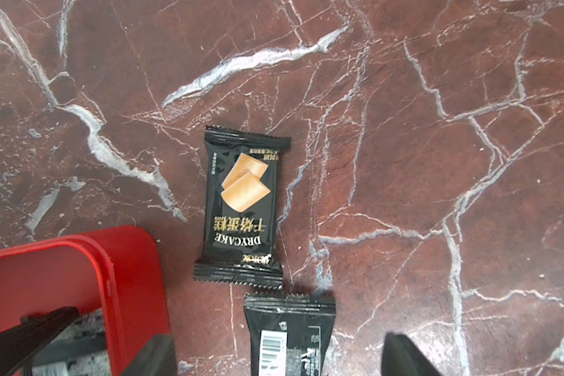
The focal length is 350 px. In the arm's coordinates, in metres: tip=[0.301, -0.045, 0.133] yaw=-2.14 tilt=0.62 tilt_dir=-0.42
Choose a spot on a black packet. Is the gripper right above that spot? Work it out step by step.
Black packet: at (239, 232)
Where the gripper would land: (299, 272)
Offset right in the image ≈ -0.035 m
Offset up in the image ≈ 0.024 m
Image right, in the arm's axes = (cos(yaw), sin(yaw)) = (cos(-2.14), sin(-2.14)) = (-0.539, -0.842)
Image up, in the arm's axes = (-sin(yaw), cos(yaw)) = (0.842, -0.539)
Move = offset right * image right + offset up * image up = -0.035 * (-0.539, -0.842) + 0.024 * (0.842, -0.539) = (0.039, 0.017) m
New position = tip + move = (0.301, -0.045) + (0.039, 0.017) = (0.340, -0.028) m
Distance to move = sqrt(0.039^2 + 0.017^2) = 0.043 m
Lined up (within 0.02 m)? 0.043 >= 0.02, so no
